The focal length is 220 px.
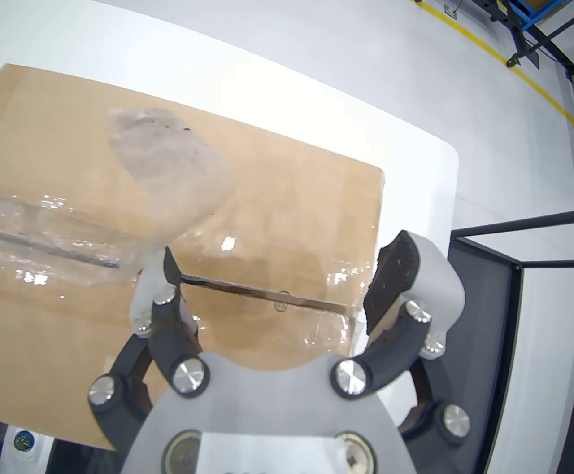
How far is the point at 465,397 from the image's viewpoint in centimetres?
58.1

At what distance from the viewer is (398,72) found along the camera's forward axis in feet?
4.074

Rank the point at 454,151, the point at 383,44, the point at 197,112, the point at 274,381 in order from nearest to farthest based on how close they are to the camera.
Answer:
1. the point at 274,381
2. the point at 197,112
3. the point at 454,151
4. the point at 383,44

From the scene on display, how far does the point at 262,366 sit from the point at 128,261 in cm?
11.6

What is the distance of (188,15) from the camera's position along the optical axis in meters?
1.014

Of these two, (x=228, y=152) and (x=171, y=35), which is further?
(x=171, y=35)

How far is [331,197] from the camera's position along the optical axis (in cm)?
17.3

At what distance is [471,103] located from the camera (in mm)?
1345

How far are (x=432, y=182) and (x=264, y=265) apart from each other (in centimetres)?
40.9

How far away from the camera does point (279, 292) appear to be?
0.511 ft

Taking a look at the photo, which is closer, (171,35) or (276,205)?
(276,205)

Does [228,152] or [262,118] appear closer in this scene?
[228,152]

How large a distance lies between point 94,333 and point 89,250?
0.173 feet

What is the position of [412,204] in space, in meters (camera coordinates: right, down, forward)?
(0.245, -0.043, 0.385)

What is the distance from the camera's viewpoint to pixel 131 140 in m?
0.143

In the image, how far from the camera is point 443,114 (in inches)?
50.42

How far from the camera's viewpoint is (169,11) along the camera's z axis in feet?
3.278

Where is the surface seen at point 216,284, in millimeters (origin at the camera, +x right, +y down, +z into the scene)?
(-44, 39, 148)

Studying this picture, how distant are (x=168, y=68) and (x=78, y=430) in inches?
16.82

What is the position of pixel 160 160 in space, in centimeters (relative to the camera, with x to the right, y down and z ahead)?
(-8.1, -4.5, 14.4)

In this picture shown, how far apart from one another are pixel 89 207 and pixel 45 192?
0.096 ft

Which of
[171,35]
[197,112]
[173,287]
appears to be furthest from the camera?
[171,35]

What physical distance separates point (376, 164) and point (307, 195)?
0.270 meters
